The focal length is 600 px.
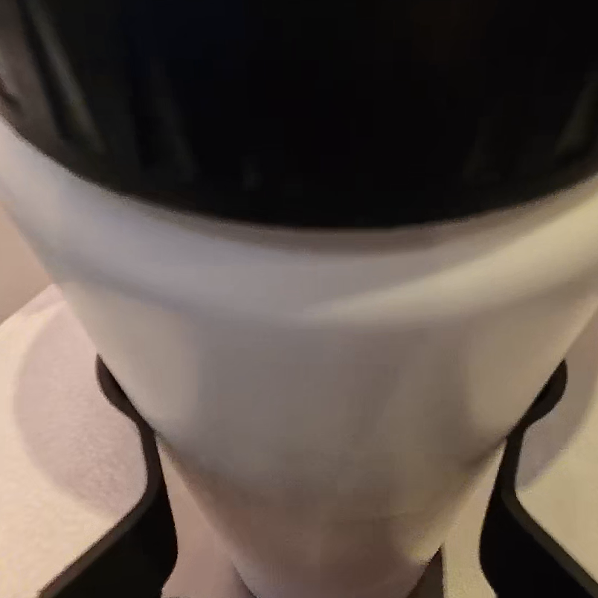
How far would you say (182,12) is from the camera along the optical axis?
3.4cm

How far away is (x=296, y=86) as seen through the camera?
36mm

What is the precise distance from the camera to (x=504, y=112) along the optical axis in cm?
3.7

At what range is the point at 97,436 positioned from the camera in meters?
0.082

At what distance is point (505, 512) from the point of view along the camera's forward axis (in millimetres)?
71

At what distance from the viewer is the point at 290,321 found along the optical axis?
0.159 feet

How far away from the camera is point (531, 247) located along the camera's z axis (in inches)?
1.84

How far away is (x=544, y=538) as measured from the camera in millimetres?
66
